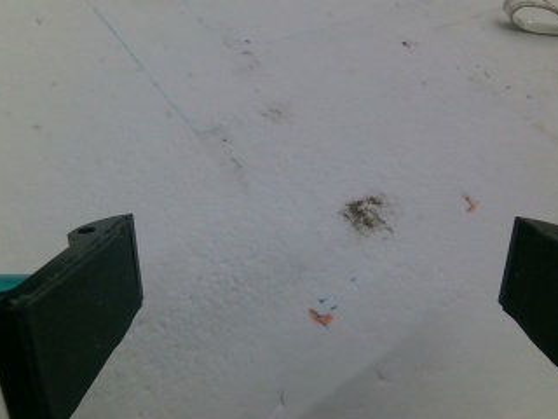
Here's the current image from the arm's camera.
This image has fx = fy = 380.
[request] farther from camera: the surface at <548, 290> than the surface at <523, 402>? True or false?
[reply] false
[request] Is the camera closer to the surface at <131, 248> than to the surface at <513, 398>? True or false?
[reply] true
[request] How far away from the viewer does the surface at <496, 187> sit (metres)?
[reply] about 0.194 meters
